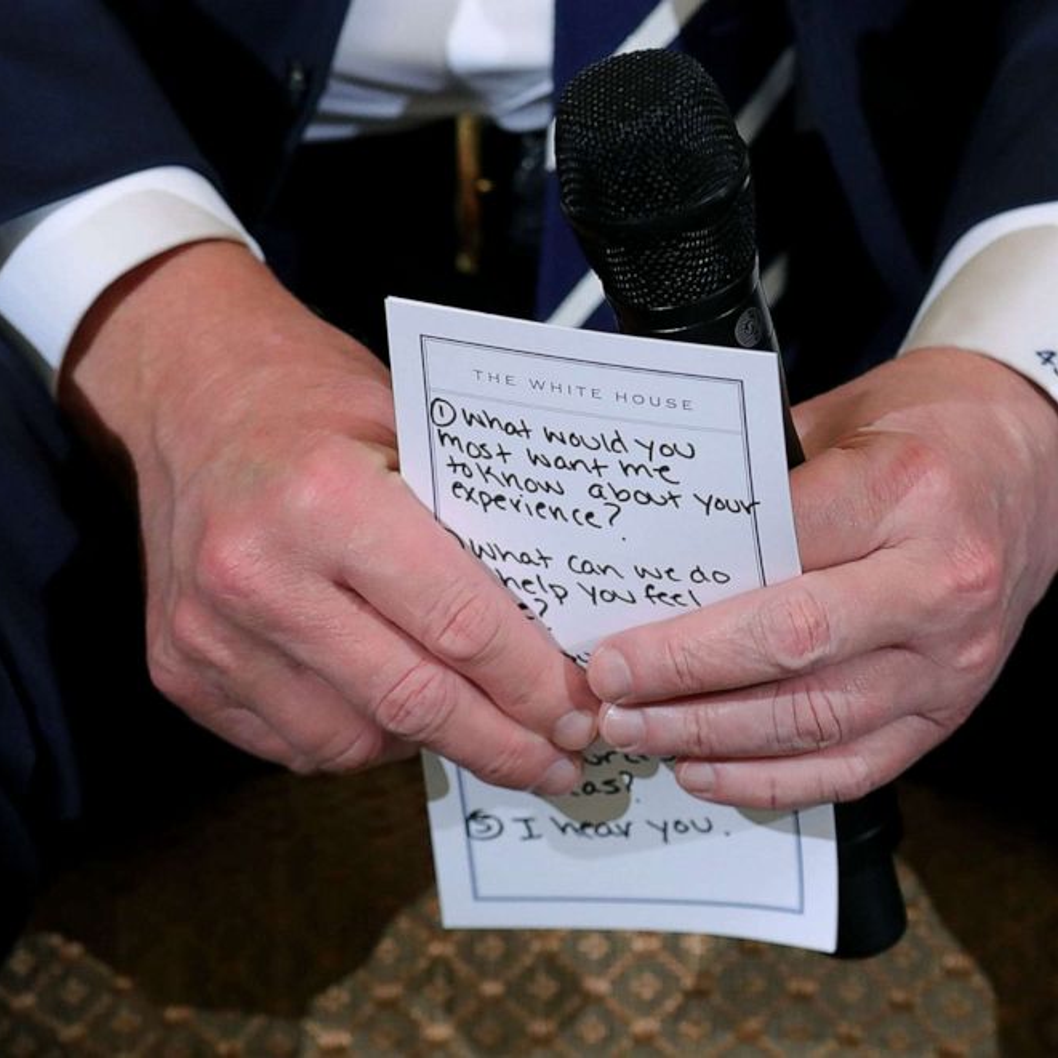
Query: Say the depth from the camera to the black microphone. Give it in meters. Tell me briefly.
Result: The camera is separated from the black microphone by 0.593m.
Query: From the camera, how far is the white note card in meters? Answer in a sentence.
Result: Looking through the camera, the white note card is about 0.642m away.
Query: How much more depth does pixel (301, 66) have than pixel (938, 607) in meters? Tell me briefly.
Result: The depth of pixel (301, 66) exceeds that of pixel (938, 607) by 0.166m.
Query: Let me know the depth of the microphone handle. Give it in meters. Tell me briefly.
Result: The scene depth at the microphone handle is 0.722m.
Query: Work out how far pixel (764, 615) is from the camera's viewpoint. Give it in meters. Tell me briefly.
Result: Pixel (764, 615) sits 0.638m from the camera.
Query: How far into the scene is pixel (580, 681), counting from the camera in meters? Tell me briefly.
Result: The distance between the lens and pixel (580, 681) is 0.675m.
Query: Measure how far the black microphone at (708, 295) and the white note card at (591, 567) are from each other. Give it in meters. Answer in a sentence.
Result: The vector from the black microphone at (708, 295) to the white note card at (591, 567) has a length of 0.085m.
